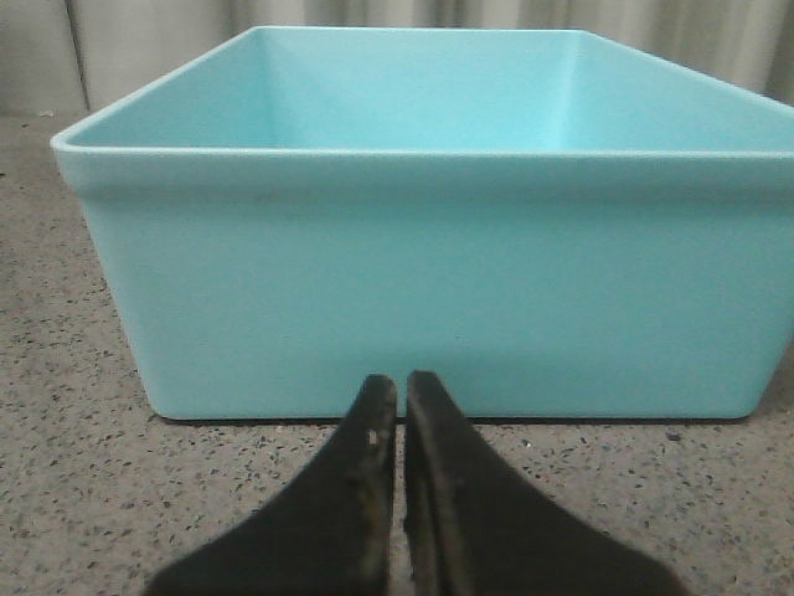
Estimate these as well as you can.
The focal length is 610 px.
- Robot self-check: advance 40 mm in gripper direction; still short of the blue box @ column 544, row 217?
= Yes.
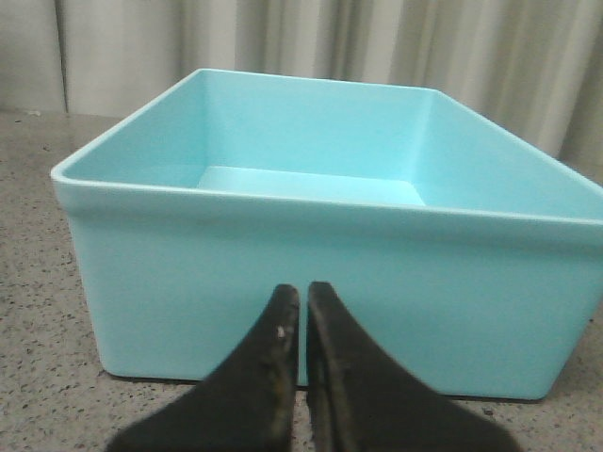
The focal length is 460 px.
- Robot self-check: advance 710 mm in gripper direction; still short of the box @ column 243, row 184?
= No.
